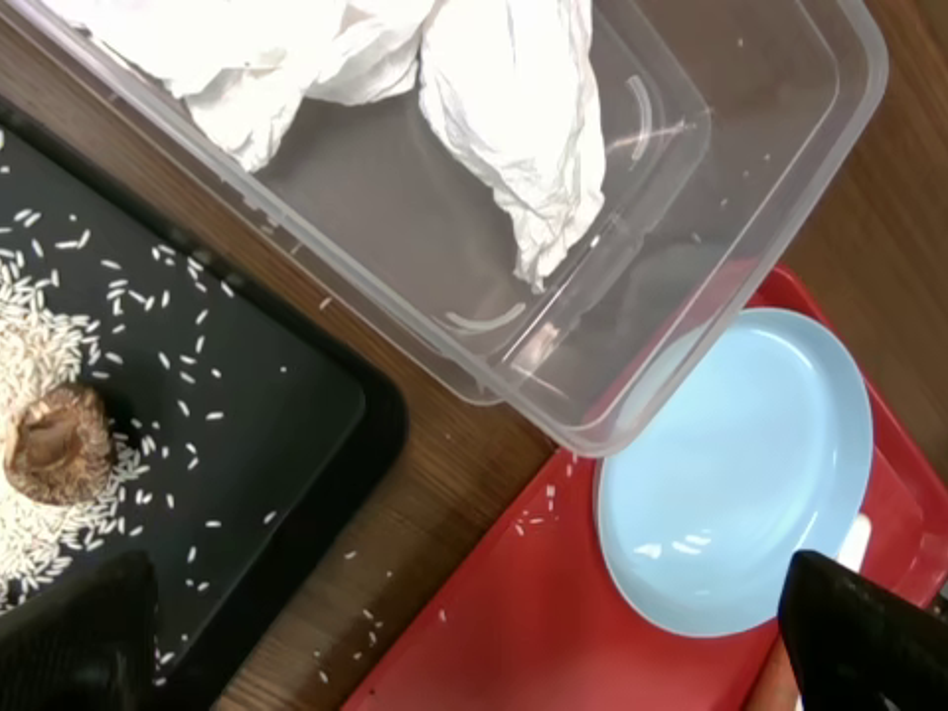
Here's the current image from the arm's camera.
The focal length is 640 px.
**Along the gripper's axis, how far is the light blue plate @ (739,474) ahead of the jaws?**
22.8 cm.

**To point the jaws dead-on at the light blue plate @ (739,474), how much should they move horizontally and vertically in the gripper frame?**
15.1 cm to the right; 14.9 cm down.

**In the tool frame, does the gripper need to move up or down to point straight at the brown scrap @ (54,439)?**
Down.

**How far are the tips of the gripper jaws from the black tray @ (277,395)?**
19.8 cm.

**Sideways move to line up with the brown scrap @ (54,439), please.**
14.9 cm to the left.

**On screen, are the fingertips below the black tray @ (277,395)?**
Yes.

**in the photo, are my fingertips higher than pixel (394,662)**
Yes.

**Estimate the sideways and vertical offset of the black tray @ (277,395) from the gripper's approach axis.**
8.4 cm to the left; 6.3 cm down.

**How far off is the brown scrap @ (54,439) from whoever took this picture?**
22.6 cm.

